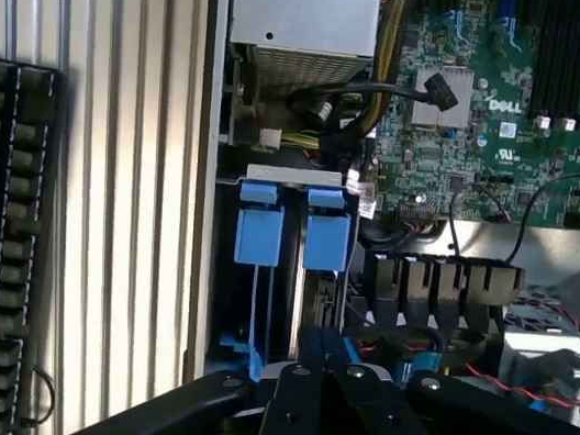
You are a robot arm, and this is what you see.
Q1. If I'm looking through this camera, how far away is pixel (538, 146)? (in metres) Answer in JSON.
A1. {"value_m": 0.350}

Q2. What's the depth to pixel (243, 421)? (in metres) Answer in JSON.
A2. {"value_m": 0.098}

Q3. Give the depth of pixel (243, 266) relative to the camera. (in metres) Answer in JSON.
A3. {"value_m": 0.241}

